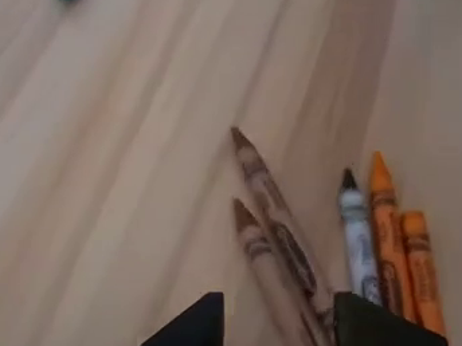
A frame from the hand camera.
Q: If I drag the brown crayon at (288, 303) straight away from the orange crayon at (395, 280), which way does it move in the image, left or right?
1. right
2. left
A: 2.
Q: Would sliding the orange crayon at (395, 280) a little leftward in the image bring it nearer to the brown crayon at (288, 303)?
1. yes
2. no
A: 1.
